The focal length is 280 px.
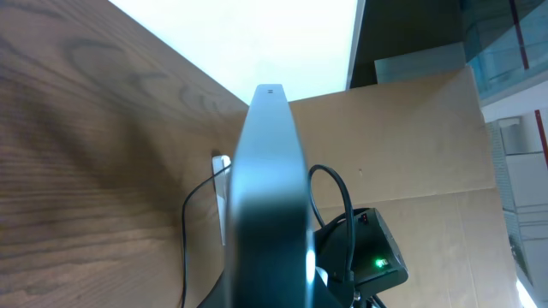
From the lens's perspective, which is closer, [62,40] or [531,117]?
[62,40]

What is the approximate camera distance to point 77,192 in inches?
11.68

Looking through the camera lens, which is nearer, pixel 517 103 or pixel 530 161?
pixel 517 103

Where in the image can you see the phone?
(270, 188)

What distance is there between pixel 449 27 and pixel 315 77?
49.0cm

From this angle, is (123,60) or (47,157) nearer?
(47,157)

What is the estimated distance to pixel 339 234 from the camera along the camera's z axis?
0.865ft

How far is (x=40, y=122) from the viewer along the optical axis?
10.61 inches

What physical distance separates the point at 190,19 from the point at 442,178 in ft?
2.956

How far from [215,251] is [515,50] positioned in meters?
3.406

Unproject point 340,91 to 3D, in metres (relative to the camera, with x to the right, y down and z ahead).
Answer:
(0.240, -0.239, 1.047)

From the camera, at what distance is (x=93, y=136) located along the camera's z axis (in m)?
0.330

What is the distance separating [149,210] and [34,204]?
164 mm

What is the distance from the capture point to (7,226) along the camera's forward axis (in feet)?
0.753

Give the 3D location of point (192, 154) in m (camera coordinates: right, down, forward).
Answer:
(-0.172, 0.000, 0.569)

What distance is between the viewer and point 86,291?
28.9cm

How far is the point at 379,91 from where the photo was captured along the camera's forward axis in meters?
1.010

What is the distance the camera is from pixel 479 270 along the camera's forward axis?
89.1 centimetres
